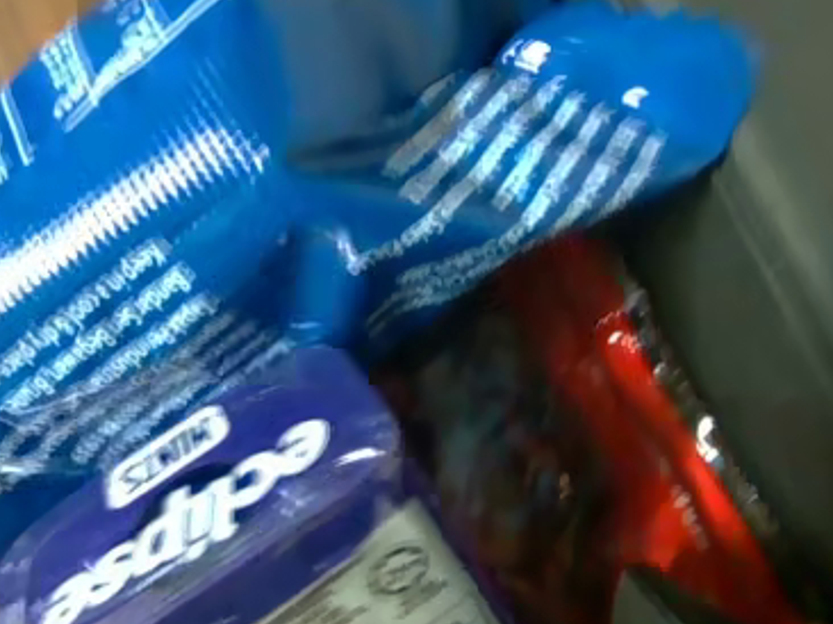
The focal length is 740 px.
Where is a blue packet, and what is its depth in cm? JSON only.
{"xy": [256, 167], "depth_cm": 5.8}
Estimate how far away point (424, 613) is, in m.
0.064
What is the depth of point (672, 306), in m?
0.102
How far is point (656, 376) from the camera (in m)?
0.109
